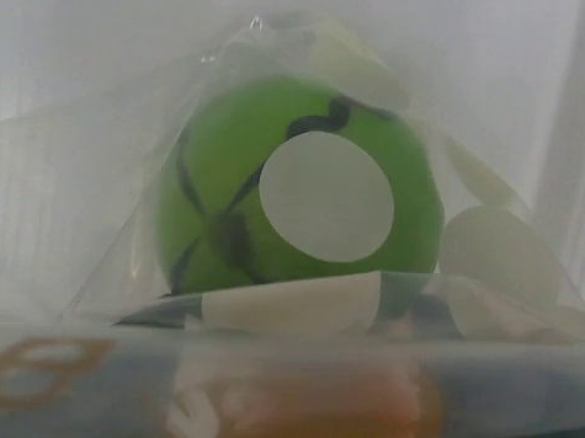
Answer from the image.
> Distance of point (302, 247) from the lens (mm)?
Around 115 mm
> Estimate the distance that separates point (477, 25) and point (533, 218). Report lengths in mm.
Around 78 mm
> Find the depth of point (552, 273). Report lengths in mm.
Around 192 mm
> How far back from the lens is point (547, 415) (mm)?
Around 65 mm
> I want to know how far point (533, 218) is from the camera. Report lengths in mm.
Around 189 mm
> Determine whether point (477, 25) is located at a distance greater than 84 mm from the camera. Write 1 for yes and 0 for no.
1
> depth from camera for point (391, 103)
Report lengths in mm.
Around 179 mm
